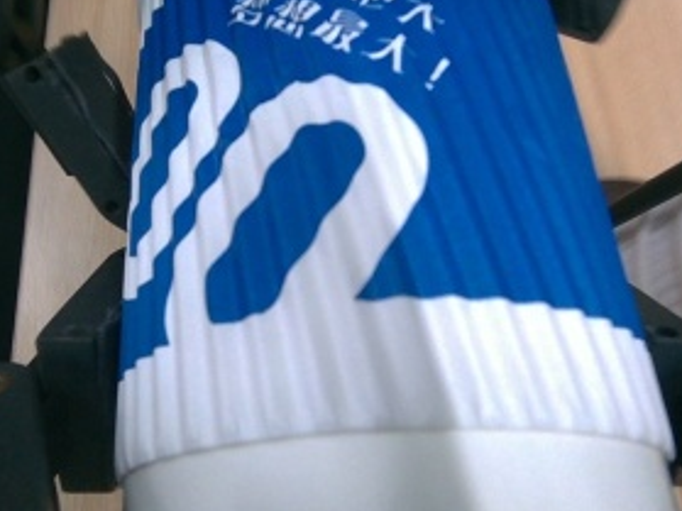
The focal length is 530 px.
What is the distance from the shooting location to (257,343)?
0.057 meters

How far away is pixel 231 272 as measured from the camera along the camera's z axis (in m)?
0.060

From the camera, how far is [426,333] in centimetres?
5.4

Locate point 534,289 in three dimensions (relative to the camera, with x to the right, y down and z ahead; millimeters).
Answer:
(20, 4, 58)

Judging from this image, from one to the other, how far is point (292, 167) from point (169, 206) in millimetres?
17

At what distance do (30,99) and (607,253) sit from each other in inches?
3.97

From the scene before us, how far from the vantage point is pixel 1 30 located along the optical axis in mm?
90

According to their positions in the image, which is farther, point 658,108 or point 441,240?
point 658,108

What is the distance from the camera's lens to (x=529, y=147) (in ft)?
0.209

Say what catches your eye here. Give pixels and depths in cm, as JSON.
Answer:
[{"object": "cup", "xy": [367, 253], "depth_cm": 5.7}]

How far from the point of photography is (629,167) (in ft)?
0.755

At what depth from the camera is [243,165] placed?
64 mm

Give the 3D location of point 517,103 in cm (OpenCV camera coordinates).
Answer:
(2.1, -1.8, 6.6)

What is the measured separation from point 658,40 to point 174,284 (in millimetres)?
277

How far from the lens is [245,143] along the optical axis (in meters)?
0.065

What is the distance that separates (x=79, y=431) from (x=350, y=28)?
0.067 m

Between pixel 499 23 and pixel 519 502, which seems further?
pixel 499 23

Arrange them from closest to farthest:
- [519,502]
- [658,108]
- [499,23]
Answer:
[519,502] → [499,23] → [658,108]
